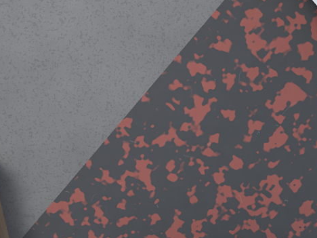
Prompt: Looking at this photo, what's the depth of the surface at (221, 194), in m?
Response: The surface at (221, 194) appears at a camera distance of 0.235 m.

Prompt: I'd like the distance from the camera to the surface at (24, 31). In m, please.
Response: The camera is separated from the surface at (24, 31) by 0.220 m.

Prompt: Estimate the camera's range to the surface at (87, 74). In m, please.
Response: The distance from the camera to the surface at (87, 74) is 0.224 m.

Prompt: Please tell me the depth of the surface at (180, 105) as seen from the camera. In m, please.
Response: Looking through the camera, the surface at (180, 105) is about 0.225 m away.

